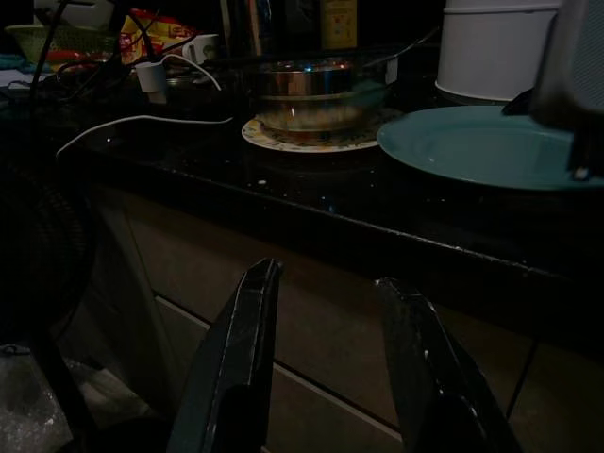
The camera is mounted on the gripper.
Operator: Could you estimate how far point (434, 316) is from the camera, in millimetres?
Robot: 86
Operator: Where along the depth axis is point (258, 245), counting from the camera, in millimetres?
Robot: 360
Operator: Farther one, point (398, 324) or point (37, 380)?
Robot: point (37, 380)
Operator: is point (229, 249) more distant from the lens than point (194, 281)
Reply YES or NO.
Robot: NO.
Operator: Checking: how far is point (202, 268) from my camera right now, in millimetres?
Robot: 449
